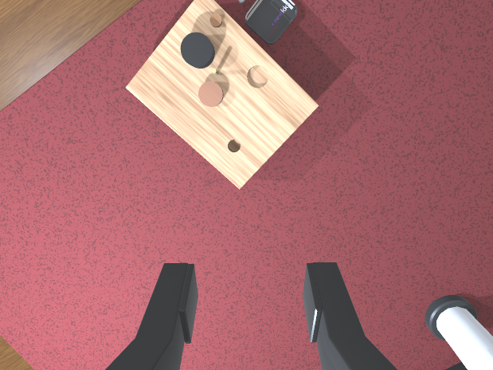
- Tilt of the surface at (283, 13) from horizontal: 0 degrees
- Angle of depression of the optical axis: 76 degrees
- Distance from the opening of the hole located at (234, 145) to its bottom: 0.5in
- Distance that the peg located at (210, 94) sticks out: 0.5in
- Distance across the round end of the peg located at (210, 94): 1.3in
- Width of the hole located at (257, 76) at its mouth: 1.2in
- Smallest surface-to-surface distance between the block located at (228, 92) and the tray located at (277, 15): 0.6in
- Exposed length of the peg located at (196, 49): 1.0in
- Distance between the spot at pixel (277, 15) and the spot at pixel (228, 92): 6.0in
